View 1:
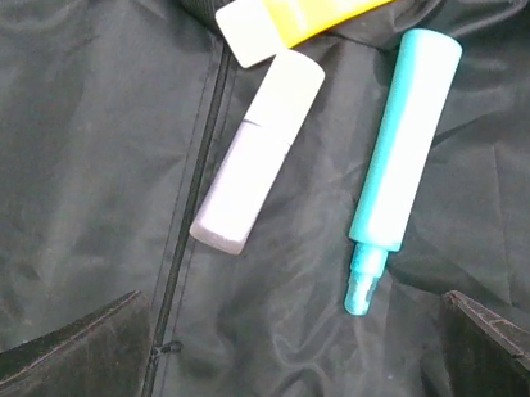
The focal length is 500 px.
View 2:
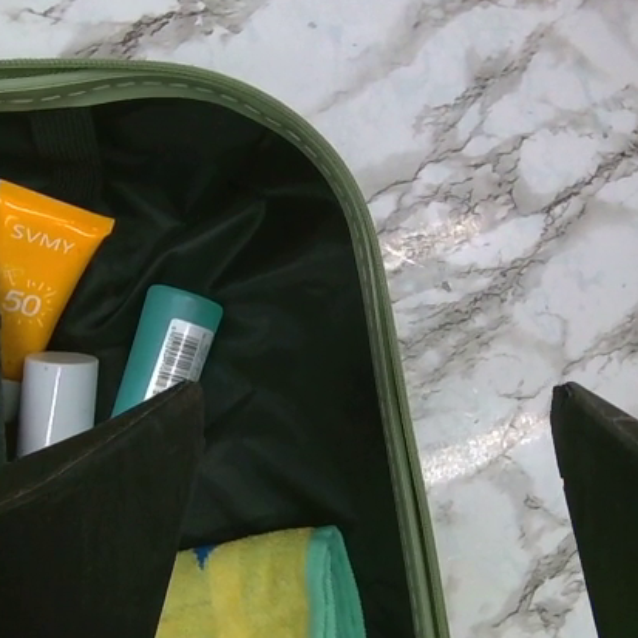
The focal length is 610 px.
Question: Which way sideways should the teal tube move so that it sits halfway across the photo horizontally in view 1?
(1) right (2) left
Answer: (2) left

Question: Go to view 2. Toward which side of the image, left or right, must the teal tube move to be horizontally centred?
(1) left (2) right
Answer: (2) right

